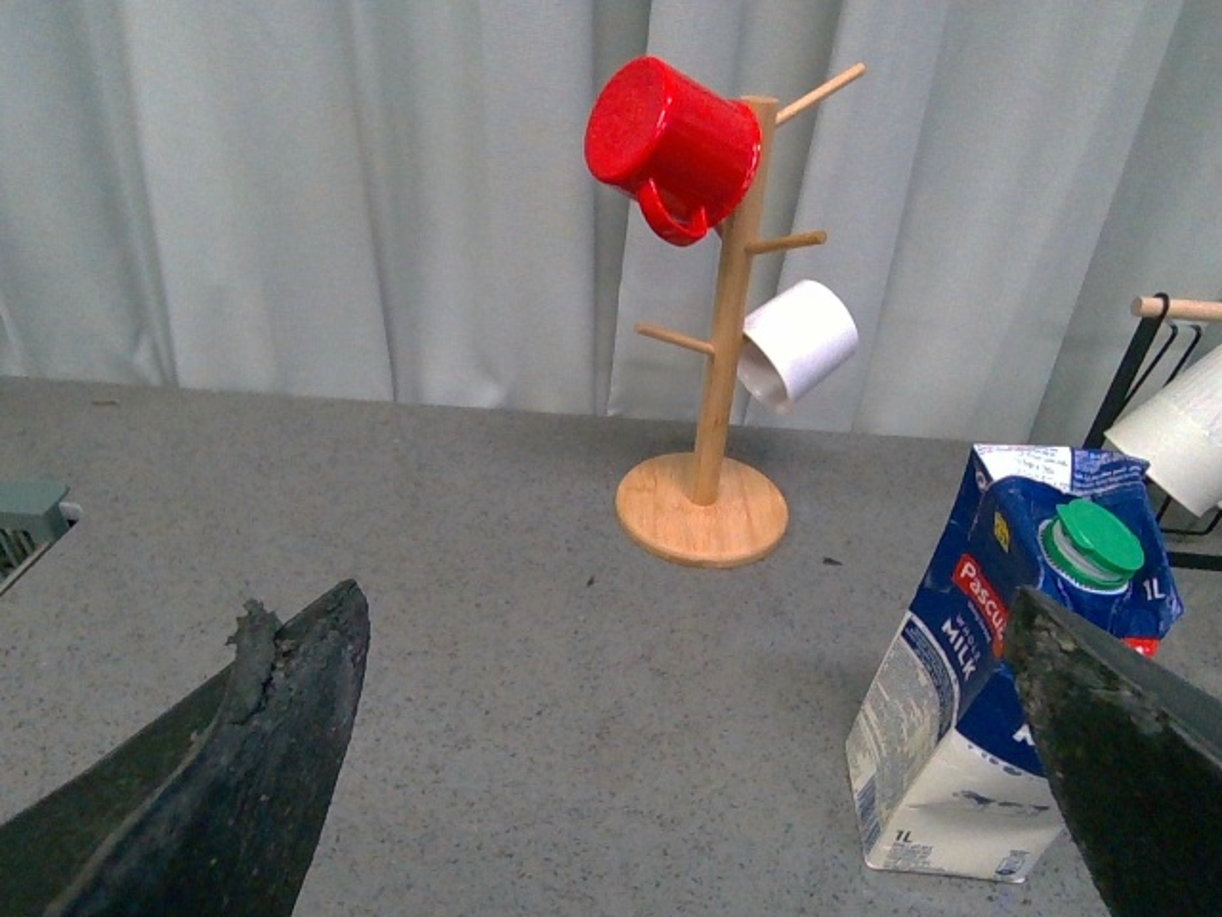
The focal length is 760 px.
gripper opening for the cup at (799, 335) (cm) = 8.8
the red mug at (676, 144) breadth (cm) = 9.2
the wooden mug tree at (697, 507)–the red mug at (676, 144) distance (cm) = 27.6
depth at the cup at (799, 335) (cm) = 50.0
closer to camera (the red mug at (676, 144) vs the wooden mug tree at (697, 507)) = red mug
